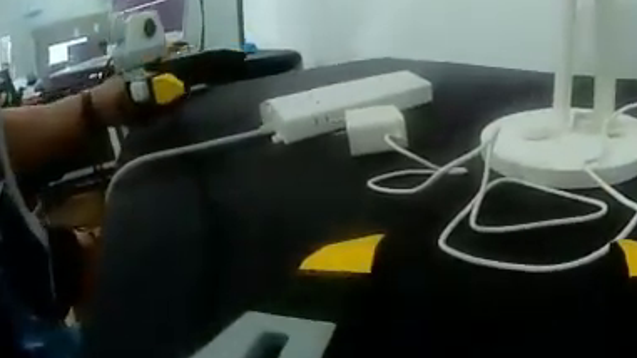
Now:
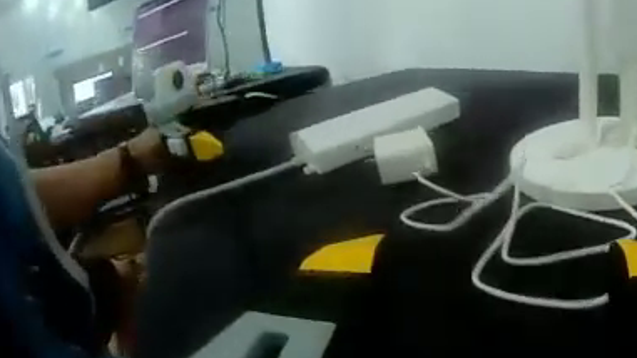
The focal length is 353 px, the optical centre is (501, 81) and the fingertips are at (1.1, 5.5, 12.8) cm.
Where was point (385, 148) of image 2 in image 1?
[356, 120]
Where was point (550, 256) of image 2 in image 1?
[519, 226]
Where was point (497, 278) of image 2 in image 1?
[463, 243]
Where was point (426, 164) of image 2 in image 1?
[396, 135]
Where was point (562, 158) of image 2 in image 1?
[534, 139]
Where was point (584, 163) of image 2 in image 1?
[555, 145]
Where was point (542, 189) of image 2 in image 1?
[512, 166]
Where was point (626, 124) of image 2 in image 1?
[598, 115]
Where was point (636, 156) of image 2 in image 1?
[607, 142]
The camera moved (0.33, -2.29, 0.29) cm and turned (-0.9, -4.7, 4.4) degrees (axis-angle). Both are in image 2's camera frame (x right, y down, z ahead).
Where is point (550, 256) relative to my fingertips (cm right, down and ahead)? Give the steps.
Same point in image 1: (519, 226)
Lens distortion: too large to triangulate
Estimated depth ≈ 17.5 cm
Right of the camera ≈ 2.7 cm
Down from the camera ≈ 9.6 cm
Offset = (right, down, depth) - fingertips = (2.7, 9.6, 17.5) - (1.1, 5.5, 12.8) = (1.6, 4.1, 4.7) cm
Between the fingers? no
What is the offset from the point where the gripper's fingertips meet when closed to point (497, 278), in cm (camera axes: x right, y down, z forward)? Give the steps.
Same point in image 1: (463, 243)
Lens distortion: too large to triangulate
Estimated depth ≈ 16.5 cm
Right of the camera ≈ -0.2 cm
Down from the camera ≈ 10.3 cm
Offset = (right, down, depth) - fingertips = (-0.2, 10.3, 16.5) - (1.1, 5.5, 12.8) = (-1.3, 4.8, 3.7) cm
Between the fingers? no
